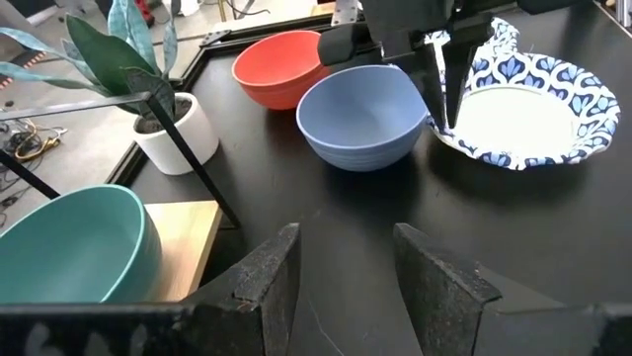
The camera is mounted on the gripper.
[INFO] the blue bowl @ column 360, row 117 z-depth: 418 mm
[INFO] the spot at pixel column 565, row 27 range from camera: 487 mm
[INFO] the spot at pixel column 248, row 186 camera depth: 406 mm
